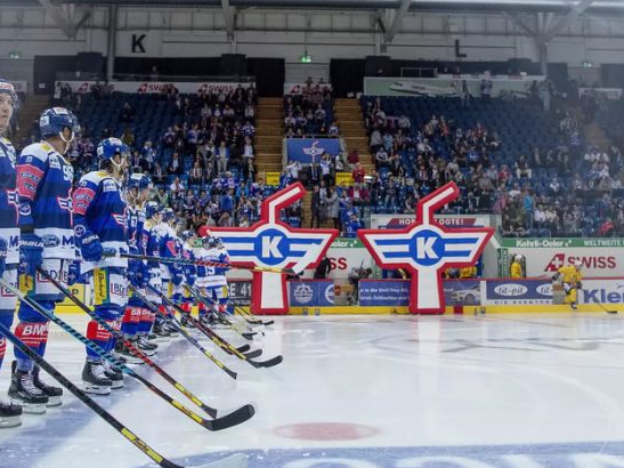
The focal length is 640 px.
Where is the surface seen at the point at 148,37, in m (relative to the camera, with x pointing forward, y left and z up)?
(32.35, 8.33, 10.04)

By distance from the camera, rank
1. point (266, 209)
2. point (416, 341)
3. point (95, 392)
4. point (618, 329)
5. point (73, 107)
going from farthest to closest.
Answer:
point (73, 107), point (266, 209), point (618, 329), point (416, 341), point (95, 392)

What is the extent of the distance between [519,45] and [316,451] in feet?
111

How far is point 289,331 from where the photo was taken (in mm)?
11832

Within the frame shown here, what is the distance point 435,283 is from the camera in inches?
680

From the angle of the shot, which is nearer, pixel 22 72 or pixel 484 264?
pixel 484 264

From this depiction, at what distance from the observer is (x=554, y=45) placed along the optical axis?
112 feet

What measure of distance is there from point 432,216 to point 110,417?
49.2 ft

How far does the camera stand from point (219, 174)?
2244 centimetres

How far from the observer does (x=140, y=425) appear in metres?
4.07

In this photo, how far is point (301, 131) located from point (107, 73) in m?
11.7

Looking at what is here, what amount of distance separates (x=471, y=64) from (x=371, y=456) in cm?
3204

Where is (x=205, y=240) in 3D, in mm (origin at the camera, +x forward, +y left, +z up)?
(14229, 2373, -140)

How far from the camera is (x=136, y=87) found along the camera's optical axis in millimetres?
31008

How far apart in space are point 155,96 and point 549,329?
2263cm

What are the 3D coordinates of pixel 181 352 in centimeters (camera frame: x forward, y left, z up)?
(849, 173, -157)

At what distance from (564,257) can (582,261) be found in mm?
566

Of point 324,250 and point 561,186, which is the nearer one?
point 324,250

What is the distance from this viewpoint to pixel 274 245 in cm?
1669

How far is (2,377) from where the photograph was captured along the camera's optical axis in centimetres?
600

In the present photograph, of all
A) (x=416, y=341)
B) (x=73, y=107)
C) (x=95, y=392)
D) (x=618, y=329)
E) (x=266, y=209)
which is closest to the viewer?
(x=95, y=392)

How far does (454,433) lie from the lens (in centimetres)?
393

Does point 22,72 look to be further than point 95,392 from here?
Yes
